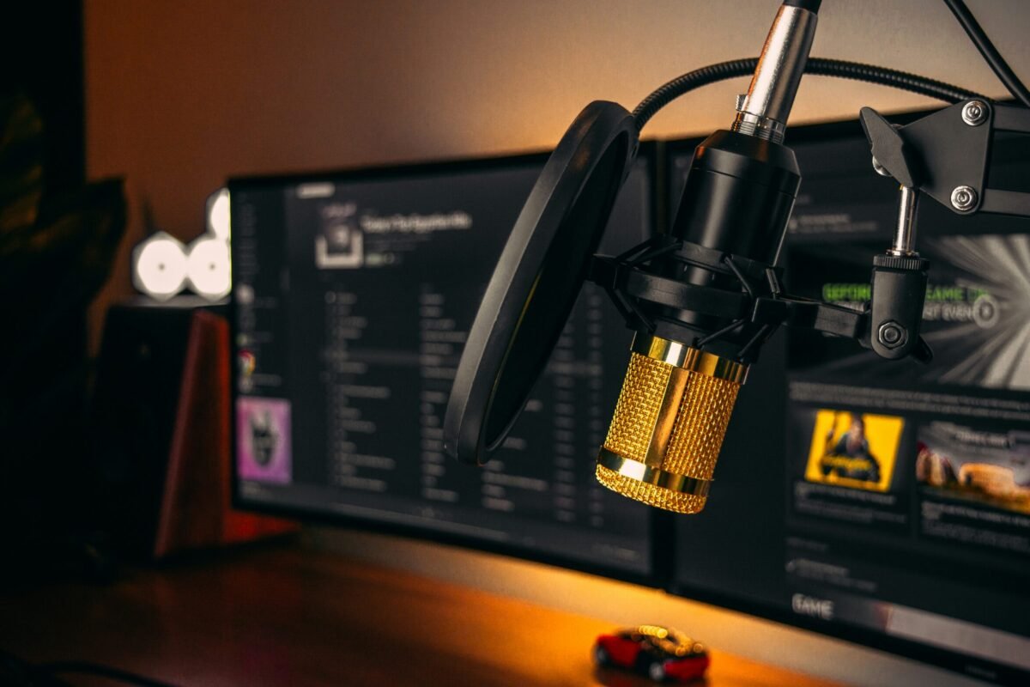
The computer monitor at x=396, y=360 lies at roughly 129.3 cm from the camera.
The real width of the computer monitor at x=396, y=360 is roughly 47.4 cm.
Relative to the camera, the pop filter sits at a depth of 65.3 cm.
